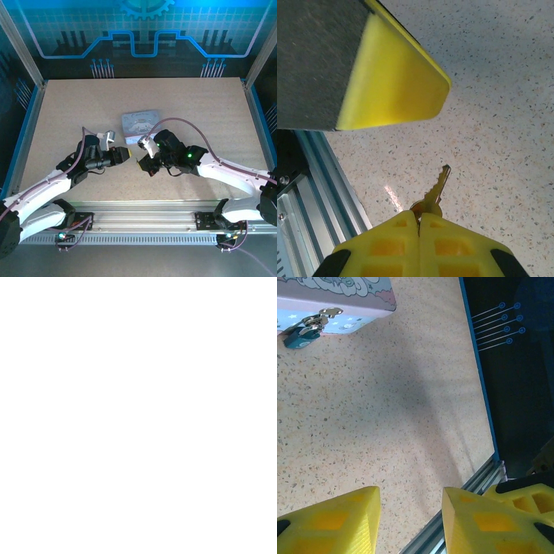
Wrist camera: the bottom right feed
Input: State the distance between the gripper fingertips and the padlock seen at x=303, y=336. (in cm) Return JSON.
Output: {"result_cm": 18.1}
